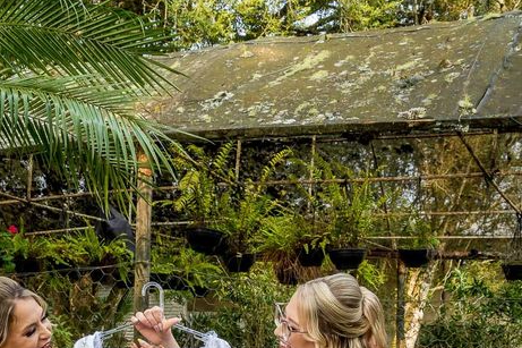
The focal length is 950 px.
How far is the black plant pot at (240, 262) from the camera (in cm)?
753.5
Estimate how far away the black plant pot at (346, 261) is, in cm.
706.6
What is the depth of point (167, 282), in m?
7.586
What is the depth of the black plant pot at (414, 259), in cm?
812.5
